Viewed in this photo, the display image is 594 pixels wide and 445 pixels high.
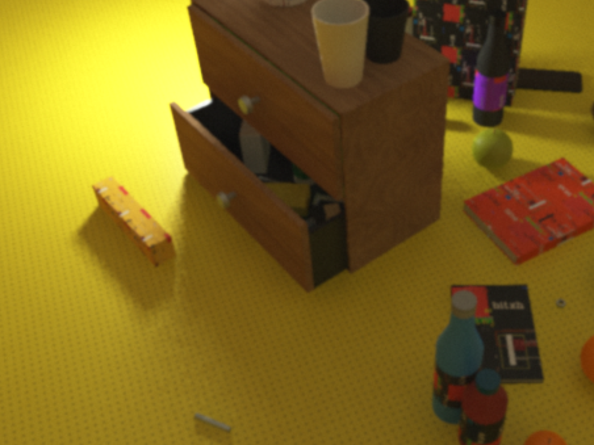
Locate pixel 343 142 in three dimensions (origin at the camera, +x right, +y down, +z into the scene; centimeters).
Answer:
(6.4, -10.9, 108.0)

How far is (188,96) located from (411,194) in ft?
1.982

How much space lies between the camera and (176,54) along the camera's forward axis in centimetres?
176.1

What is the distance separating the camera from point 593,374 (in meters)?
1.057

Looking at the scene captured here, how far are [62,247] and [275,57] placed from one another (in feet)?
1.656

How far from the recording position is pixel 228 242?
4.424 feet

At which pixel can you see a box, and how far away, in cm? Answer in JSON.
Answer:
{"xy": [254, 148], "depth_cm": 141.1}

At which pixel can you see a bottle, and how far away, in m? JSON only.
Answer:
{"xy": [482, 414], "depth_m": 0.963}

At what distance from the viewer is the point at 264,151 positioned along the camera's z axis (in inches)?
56.57

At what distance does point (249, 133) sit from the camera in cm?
139.4

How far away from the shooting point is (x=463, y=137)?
4.893ft

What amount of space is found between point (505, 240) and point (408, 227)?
160 mm

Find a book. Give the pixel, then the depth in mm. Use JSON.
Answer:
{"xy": [540, 210], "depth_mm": 1306}

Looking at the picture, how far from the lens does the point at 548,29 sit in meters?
1.730

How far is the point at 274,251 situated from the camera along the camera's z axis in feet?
4.215

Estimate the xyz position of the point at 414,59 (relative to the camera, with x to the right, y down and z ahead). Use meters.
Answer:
(0.168, -0.233, 1.124)
